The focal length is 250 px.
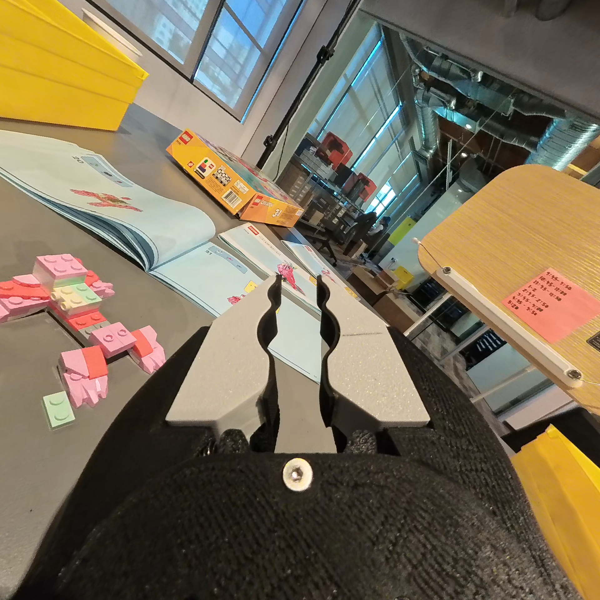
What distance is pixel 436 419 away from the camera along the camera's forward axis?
0.210 ft

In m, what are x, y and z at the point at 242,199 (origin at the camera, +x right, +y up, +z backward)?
(-0.102, 0.179, -0.449)

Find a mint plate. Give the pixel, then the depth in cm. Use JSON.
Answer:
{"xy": [59, 410], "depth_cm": 11.6}

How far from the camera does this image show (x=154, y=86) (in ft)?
7.686

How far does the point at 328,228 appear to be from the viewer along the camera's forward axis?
4459mm

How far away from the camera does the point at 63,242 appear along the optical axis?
0.191 metres

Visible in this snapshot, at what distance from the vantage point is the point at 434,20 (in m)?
2.371

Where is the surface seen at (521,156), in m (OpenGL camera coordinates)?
(3.514, 2.284, -3.995)

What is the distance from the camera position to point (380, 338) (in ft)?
0.293

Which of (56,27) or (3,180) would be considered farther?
(56,27)

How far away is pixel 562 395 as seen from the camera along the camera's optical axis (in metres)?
2.987

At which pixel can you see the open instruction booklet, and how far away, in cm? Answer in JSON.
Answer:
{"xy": [168, 227], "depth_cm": 24.6}

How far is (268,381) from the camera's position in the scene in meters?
0.074

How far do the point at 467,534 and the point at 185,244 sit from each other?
28.4cm

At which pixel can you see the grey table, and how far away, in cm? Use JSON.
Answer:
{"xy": [29, 471], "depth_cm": 10.0}

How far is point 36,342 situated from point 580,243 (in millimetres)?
575

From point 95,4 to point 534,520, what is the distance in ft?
10.536

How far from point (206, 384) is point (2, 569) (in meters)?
0.094

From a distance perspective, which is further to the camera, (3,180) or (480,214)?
(480,214)

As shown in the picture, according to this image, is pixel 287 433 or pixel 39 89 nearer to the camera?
pixel 287 433
